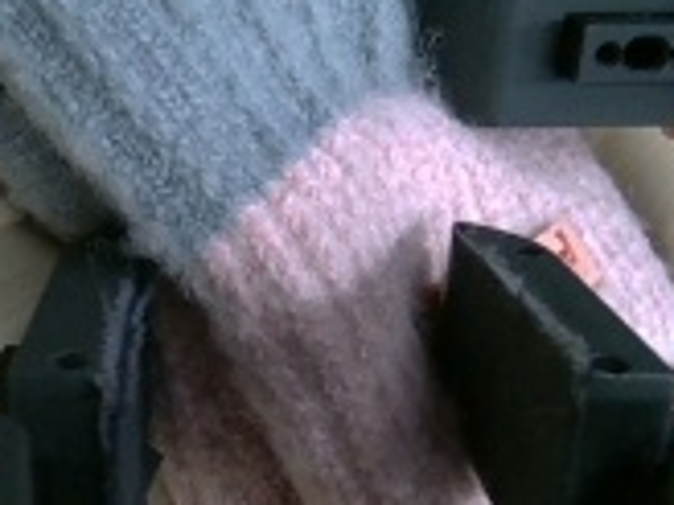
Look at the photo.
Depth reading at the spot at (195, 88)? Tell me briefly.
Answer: Estimated at 3.7 inches.
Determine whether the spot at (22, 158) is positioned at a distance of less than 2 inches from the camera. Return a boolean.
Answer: false
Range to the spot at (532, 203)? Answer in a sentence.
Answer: Its depth is about 5.0 inches.
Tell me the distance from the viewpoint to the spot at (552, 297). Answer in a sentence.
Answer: The depth is 3.2 inches.
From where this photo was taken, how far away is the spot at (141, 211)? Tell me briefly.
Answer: Maybe 3.5 inches.
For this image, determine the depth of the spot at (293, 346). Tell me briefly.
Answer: About 3.9 inches from the camera.
